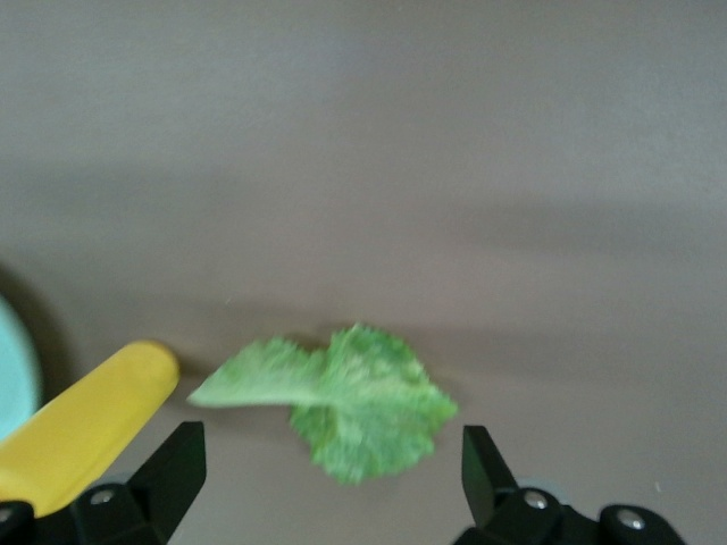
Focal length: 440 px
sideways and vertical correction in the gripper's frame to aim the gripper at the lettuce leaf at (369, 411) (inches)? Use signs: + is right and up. 0.6, -2.0
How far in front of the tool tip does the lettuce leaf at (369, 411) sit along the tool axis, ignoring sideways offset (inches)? 5.2
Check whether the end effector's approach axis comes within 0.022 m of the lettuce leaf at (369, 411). no
